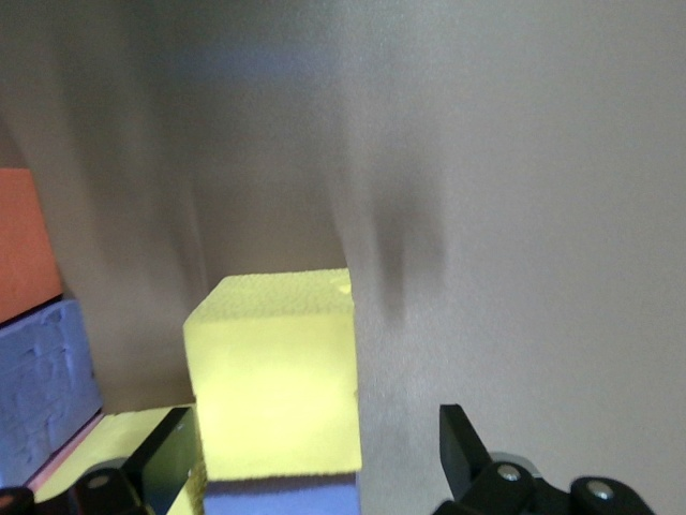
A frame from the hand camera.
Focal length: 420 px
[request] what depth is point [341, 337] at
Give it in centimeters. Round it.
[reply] Roughly 13 centimeters.
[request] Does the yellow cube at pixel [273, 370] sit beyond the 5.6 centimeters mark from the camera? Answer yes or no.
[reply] Yes.
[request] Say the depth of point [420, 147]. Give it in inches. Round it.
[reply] Its depth is about 7 inches.
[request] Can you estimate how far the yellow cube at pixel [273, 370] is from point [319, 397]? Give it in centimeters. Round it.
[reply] roughly 2 centimeters
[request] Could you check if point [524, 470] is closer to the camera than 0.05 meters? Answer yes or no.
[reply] No.
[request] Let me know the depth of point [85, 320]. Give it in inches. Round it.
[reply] About 8 inches from the camera.
